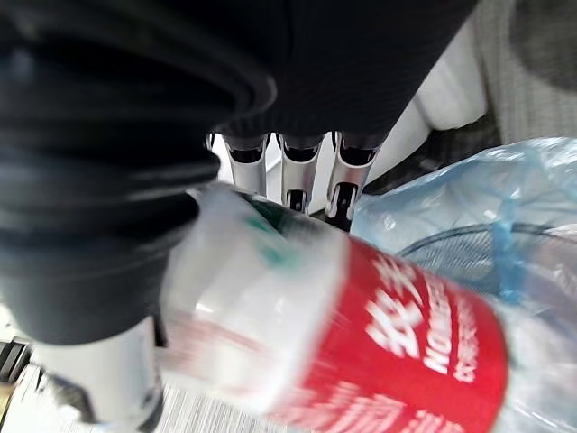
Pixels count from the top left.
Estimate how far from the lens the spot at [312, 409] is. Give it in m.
0.076

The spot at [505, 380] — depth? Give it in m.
0.081

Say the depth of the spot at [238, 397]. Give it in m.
0.079

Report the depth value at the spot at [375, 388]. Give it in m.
0.077

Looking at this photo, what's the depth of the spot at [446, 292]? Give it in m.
0.093

